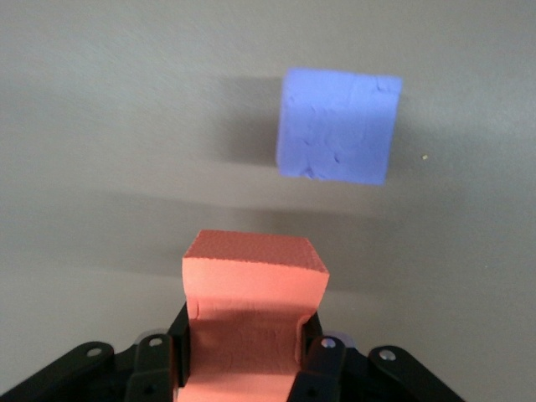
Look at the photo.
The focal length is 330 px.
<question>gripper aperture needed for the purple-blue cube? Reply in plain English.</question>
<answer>Roughly 0.063 m.</answer>
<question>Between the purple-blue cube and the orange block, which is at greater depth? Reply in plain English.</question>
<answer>The purple-blue cube is farther.</answer>
